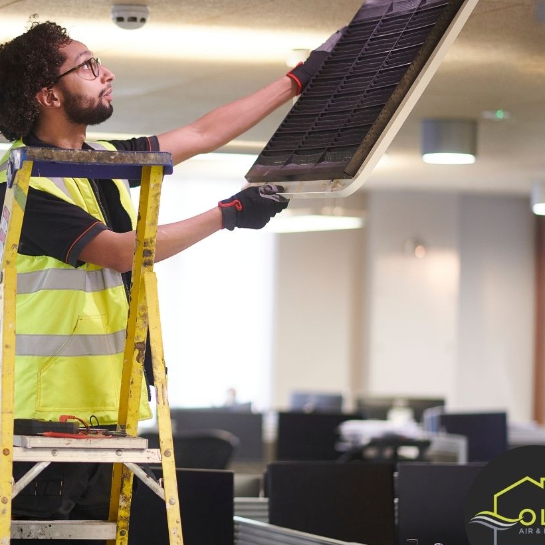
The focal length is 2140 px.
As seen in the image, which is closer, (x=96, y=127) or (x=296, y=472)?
(x=296, y=472)

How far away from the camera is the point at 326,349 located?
67.5ft

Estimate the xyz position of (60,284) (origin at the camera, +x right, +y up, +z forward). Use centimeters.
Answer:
(-48, -3, 482)

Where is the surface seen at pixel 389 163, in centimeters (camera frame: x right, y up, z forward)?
(89, 83, 1623)

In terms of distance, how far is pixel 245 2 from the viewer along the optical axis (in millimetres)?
7701

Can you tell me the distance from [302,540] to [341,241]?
1499 cm

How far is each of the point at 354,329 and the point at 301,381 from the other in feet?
2.58

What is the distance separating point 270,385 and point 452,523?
12552 mm

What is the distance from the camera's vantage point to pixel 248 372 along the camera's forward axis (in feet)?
65.7

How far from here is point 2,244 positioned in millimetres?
4315

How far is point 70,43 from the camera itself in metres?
5.21

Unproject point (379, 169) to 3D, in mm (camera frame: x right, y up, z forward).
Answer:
(843, 812, 16901)

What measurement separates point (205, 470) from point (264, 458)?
8.86 metres

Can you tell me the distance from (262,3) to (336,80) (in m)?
1.98

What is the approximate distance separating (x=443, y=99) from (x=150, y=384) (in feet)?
21.3

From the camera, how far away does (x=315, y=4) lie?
301 inches

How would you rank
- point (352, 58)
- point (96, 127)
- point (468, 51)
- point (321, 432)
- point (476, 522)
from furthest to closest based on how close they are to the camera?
point (321, 432) > point (96, 127) > point (468, 51) > point (352, 58) > point (476, 522)

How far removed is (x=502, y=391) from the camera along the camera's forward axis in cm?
2143

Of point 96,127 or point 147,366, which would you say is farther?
point 96,127

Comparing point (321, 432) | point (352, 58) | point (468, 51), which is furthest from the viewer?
point (321, 432)

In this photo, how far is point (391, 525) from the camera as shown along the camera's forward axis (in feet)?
23.9

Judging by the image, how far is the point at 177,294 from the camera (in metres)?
19.2

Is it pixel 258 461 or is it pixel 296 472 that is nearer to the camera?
pixel 296 472
